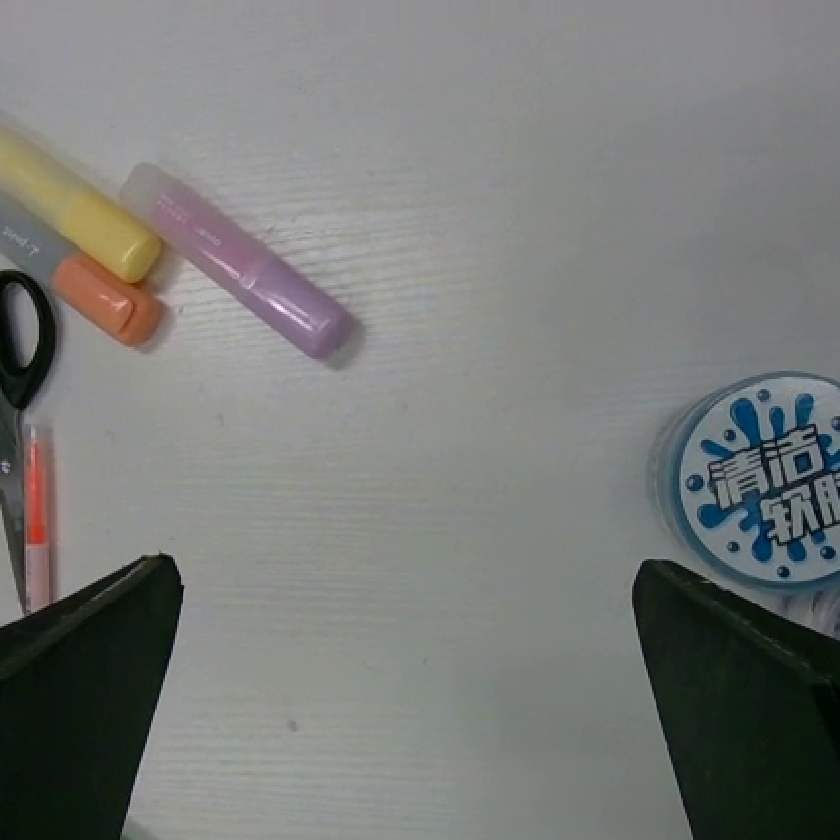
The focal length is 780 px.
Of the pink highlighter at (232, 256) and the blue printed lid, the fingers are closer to the blue printed lid.
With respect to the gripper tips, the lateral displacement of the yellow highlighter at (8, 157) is 17.4 centimetres left.
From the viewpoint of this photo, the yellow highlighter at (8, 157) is 33.5 centimetres away.
